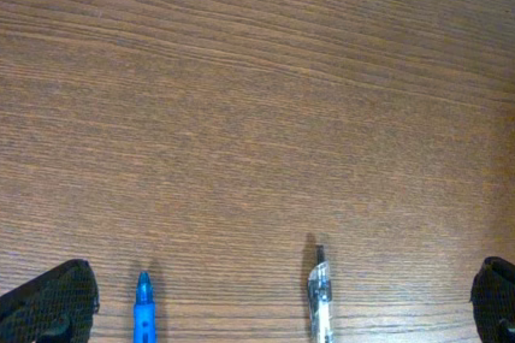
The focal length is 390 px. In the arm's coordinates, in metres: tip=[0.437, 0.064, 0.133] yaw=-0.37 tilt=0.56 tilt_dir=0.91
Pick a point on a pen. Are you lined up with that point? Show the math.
Pen: at (320, 287)
Going straight down, the gripper lands at: (246, 214)
Gap right in the picture: about 0.045 m
Gap up in the picture: about -0.044 m
Picture right, in the arm's axes = (cos(yaw), sin(yaw)) = (cos(-0.37), sin(-0.37)) = (0.932, -0.362)
Picture up, in the arm's axes = (-sin(yaw), cos(yaw)) = (0.362, 0.932)
Move = gap right * picture right + gap up * picture up = 0.045 * (0.932, -0.362) + (-0.044) * (0.362, 0.932) = (0.026, -0.057) m
Target = tip + move = (0.437, 0.064) + (0.026, -0.057) = (0.463, 0.007) m
Distance to move = sqrt(0.026^2 + (-0.057)^2) = 0.063 m
Lined up (within 0.02 m)? 0.063 >= 0.02, so no
